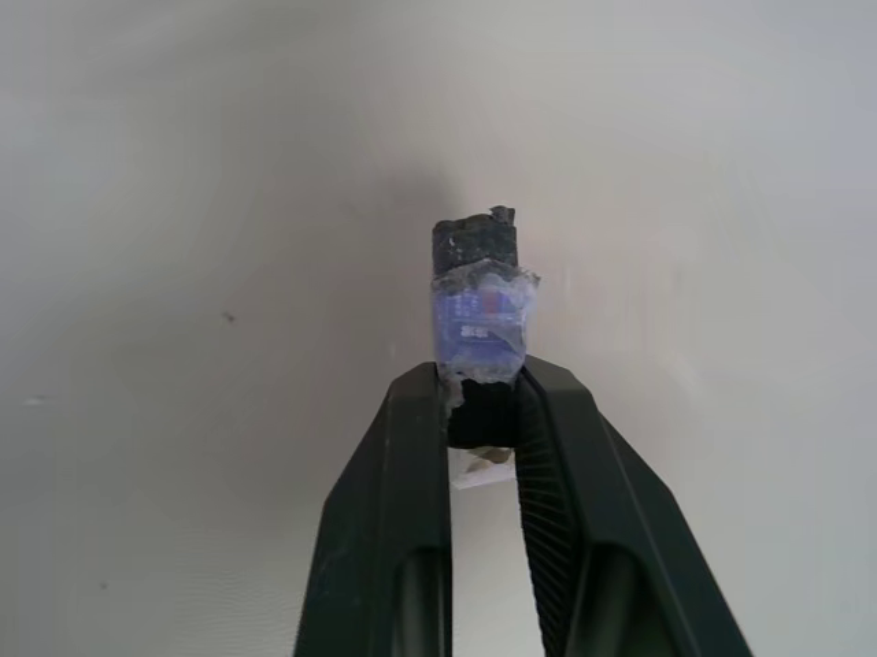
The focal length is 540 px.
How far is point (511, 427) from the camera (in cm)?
8.6
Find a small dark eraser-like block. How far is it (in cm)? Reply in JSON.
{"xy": [467, 240], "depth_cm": 8.9}
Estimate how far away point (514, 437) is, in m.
0.086
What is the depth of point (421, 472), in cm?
6.4
